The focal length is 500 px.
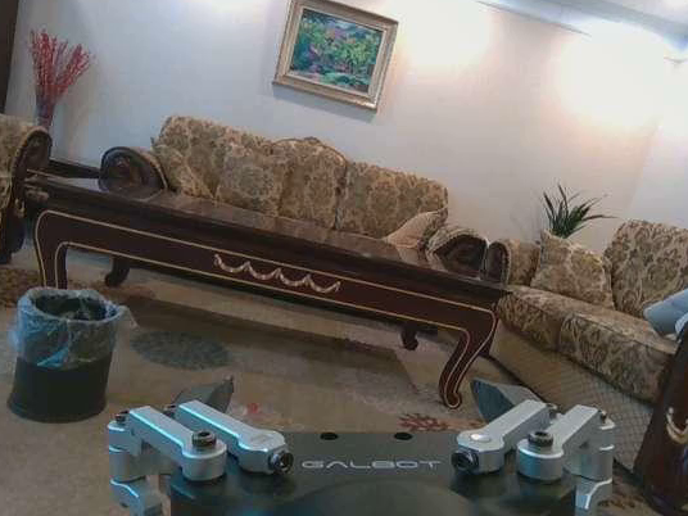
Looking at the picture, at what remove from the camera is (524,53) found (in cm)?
389.2

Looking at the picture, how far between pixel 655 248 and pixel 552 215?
1309 millimetres

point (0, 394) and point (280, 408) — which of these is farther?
point (280, 408)

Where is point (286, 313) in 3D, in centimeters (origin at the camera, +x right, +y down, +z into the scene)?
(-31.4, 30.7, 274.9)

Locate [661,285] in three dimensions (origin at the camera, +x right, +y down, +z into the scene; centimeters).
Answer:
(154.5, 13.5, 247.3)

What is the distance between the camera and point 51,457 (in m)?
1.056

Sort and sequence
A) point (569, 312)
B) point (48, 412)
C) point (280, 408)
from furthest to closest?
point (569, 312) → point (280, 408) → point (48, 412)

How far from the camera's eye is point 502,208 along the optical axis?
13.259ft

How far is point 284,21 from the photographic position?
3666 mm

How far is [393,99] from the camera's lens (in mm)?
3830

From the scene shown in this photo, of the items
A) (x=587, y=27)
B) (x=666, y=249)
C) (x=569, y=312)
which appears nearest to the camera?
(x=569, y=312)

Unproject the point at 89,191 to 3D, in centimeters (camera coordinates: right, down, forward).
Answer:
(-85.9, -22.3, 167.0)

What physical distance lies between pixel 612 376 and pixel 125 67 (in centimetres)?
358.2

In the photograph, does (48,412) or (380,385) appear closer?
(48,412)

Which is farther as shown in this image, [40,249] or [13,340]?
[40,249]

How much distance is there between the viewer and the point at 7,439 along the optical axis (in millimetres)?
1075

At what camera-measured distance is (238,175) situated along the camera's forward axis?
331.3 cm

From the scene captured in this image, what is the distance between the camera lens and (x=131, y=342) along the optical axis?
70.83 inches

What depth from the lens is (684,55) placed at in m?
3.998

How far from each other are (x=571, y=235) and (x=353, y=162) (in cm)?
188.1

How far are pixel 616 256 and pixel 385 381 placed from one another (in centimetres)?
164.4

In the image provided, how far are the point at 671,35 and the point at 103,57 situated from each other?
4.285 metres

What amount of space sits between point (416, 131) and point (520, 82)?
88.5cm
